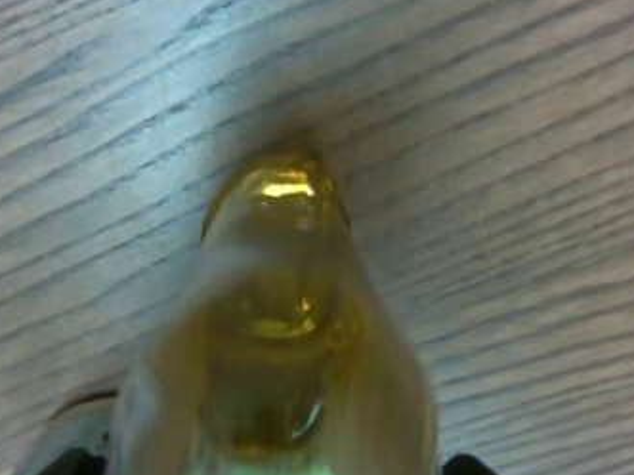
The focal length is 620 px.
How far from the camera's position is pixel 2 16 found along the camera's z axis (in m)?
0.17

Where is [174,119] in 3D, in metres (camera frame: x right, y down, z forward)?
(-0.042, -0.035, 0.183)

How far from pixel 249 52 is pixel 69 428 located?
13.5cm

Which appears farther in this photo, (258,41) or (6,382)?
(6,382)

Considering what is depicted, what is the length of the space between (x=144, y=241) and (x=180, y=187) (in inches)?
0.83

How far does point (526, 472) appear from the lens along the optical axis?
0.22 meters

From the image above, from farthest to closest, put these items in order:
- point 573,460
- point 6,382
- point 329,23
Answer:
1. point 573,460
2. point 6,382
3. point 329,23

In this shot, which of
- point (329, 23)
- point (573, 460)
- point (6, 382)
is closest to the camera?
point (329, 23)

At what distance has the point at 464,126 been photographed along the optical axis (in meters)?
0.19

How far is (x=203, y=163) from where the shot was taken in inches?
7.37

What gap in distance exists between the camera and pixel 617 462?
0.738 feet

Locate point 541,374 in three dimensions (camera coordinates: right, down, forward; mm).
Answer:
(76, 47, 213)

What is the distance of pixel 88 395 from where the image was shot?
8.12 inches

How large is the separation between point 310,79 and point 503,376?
118mm

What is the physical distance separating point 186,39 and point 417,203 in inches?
3.32

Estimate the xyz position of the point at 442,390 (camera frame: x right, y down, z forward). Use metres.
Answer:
(0.043, 0.052, 0.213)

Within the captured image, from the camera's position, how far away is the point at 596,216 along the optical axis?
0.20m

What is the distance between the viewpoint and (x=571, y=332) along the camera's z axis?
210 millimetres

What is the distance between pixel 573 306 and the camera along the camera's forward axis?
0.21 metres

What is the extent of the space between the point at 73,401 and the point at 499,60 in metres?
0.17

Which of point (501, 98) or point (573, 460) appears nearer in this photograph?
point (501, 98)

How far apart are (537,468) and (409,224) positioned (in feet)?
0.34
